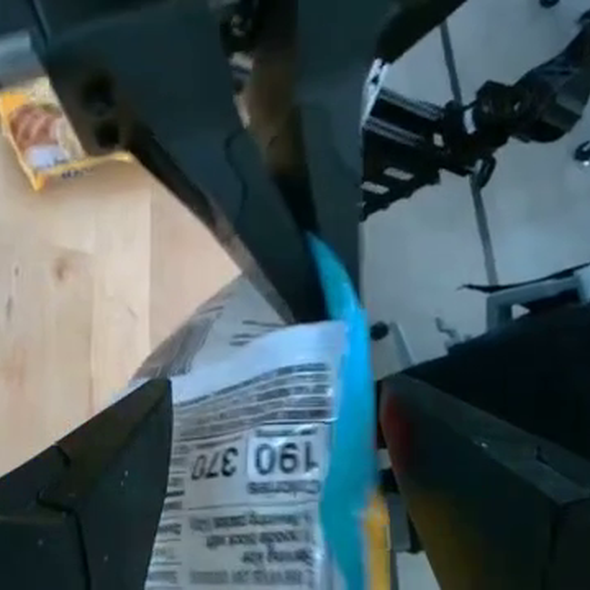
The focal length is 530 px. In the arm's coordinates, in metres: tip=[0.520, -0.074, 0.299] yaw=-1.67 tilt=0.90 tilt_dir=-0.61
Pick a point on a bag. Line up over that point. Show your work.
Bag: pixel (267, 476)
Spot straight below the gripper: (273, 393)
Gap right in the picture ~ -0.004 m
Gap up in the picture ~ -0.017 m
Picture right, in the arm's axes = (cos(yaw), sin(yaw)) = (cos(-1.67), sin(-1.67)) = (-0.099, -0.995)
Picture up, in the arm's axes = (-sin(yaw), cos(yaw)) = (0.995, -0.099)
Move = gap right * picture right + gap up * picture up = -0.004 * (-0.099, -0.995) + (-0.017) * (0.995, -0.099) = (-0.017, 0.006) m
Goal = tip + move = (0.520, -0.074) + (-0.017, 0.006) = (0.503, -0.068) m
Length of the move = sqrt((-0.017)**2 + 0.006**2) = 0.018 m
Lined up before the move (within 0.02 m)? 0.018 < 0.02, so yes
